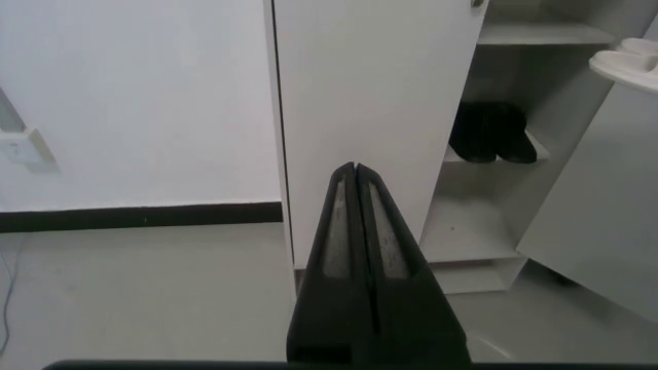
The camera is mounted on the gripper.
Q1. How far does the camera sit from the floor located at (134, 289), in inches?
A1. 29.4 in

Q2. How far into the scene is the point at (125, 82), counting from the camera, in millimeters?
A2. 634 mm

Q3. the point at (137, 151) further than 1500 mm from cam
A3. no

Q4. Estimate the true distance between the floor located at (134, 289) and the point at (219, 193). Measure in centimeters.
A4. 28.2 cm

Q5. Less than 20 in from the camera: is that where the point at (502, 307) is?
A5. no

